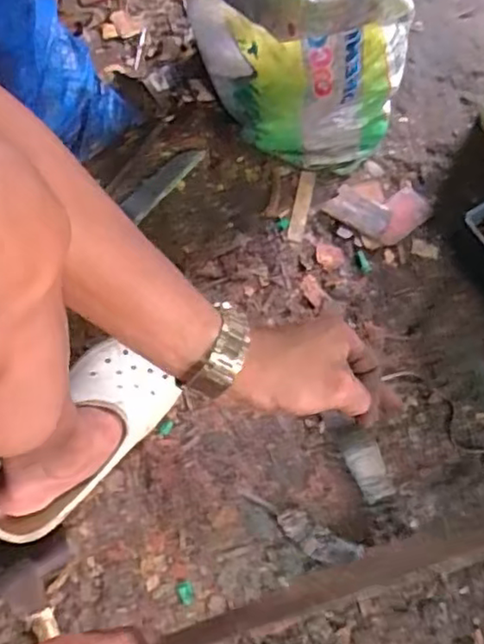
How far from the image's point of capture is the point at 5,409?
328 millimetres

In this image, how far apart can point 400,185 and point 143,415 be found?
462mm

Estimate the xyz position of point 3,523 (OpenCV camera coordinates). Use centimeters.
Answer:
(-22.7, 18.9, 61.4)

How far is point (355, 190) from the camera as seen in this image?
845 millimetres

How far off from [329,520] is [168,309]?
0.426 metres

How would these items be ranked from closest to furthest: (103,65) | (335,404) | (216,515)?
(335,404) < (216,515) < (103,65)

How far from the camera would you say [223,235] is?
82.2 centimetres

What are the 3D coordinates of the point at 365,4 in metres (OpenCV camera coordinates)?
(0.120, -0.309, 0.601)

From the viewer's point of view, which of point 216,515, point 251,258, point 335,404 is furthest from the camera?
point 251,258

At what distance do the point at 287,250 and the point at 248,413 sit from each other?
0.216 meters

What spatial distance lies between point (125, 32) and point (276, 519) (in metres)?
0.716

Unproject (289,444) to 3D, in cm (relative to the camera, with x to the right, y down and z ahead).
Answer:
(5.3, 13.7, 73.7)

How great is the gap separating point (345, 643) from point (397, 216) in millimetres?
499

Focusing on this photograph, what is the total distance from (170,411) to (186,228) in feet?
0.787

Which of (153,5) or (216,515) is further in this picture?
(153,5)

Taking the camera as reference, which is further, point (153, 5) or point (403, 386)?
point (153, 5)

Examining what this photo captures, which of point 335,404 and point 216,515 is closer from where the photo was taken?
point 335,404

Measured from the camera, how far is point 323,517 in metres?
0.707

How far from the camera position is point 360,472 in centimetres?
62.2

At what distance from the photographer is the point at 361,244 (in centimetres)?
82.1

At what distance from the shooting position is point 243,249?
31.94 inches

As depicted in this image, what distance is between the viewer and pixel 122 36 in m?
0.919

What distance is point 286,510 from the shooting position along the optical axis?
0.703 m
